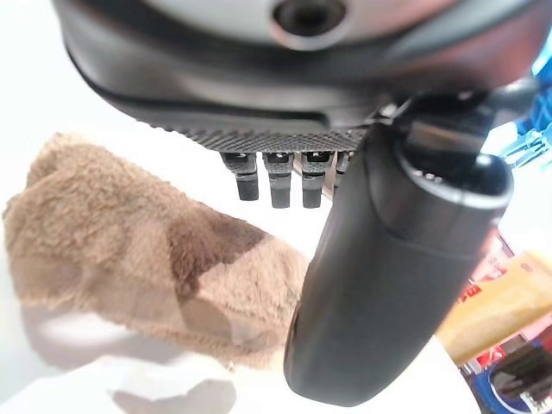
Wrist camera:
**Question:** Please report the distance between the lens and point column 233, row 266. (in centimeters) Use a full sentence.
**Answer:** The depth of point column 233, row 266 is 13.9 centimeters.

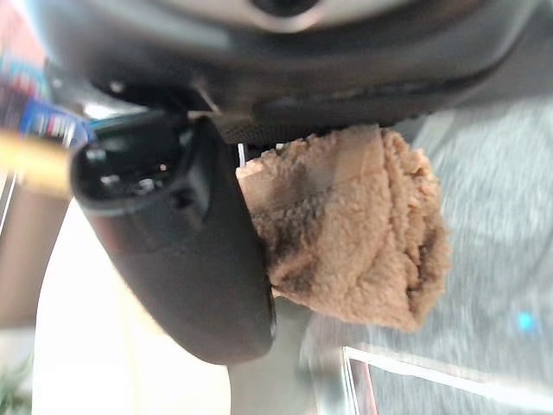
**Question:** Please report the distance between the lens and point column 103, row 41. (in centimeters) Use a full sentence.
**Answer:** The depth of point column 103, row 41 is 4.4 centimeters.

